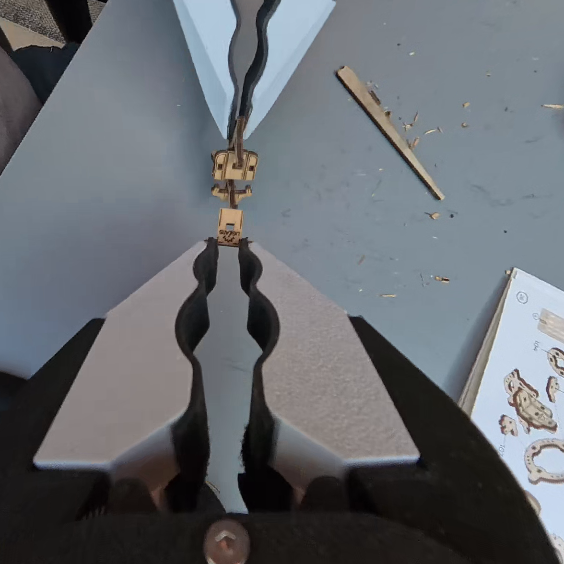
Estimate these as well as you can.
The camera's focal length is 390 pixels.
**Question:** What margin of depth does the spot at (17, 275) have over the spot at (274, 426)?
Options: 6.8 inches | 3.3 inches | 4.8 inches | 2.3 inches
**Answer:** 4.8 inches

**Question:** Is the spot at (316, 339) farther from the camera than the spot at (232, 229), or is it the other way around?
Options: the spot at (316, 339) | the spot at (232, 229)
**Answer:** the spot at (232, 229)

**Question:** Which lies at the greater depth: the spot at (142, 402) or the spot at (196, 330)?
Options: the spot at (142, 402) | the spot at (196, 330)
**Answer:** the spot at (196, 330)

